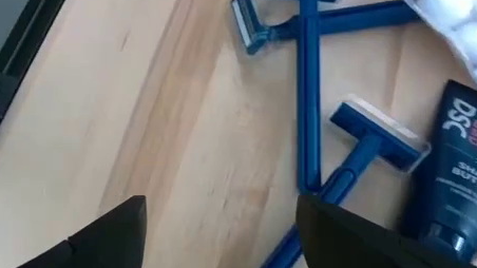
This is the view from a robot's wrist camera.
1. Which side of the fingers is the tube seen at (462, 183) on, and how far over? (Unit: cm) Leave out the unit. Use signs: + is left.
-10
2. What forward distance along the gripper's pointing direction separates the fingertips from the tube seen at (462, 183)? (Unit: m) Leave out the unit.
0.03
